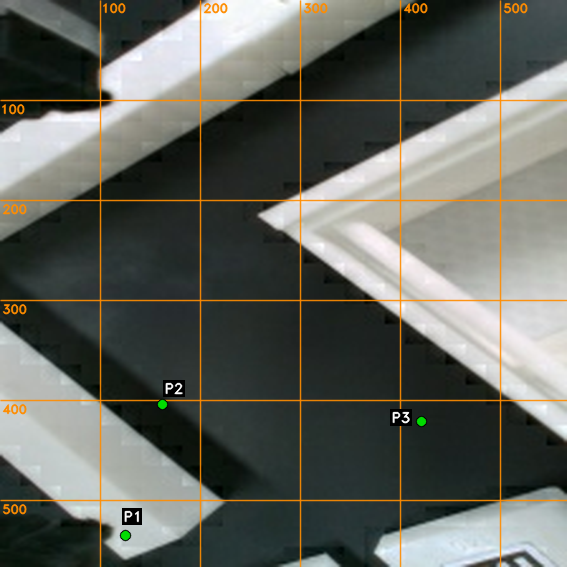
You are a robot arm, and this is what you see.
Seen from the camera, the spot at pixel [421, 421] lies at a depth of 188 millimeters.
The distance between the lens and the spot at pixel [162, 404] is 209 millimeters.
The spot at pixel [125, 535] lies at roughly 181 millimeters from the camera.
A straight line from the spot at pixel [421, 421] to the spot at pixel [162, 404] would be 75 millimeters long.
